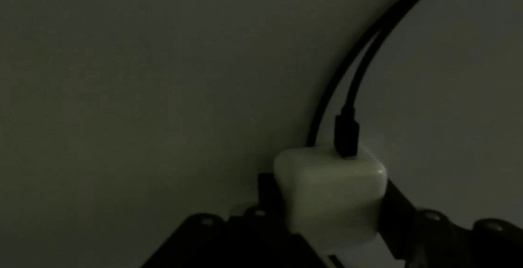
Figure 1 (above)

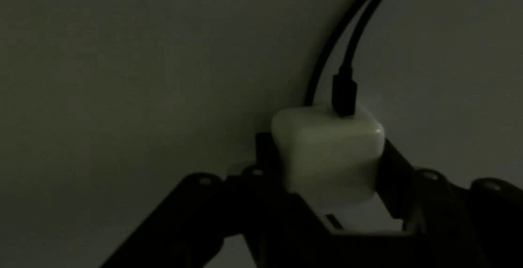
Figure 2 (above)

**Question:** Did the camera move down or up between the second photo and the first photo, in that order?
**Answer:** up

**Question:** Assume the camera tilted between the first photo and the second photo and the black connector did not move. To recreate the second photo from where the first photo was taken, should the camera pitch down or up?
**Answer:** down

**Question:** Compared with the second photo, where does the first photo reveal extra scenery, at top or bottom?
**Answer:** top

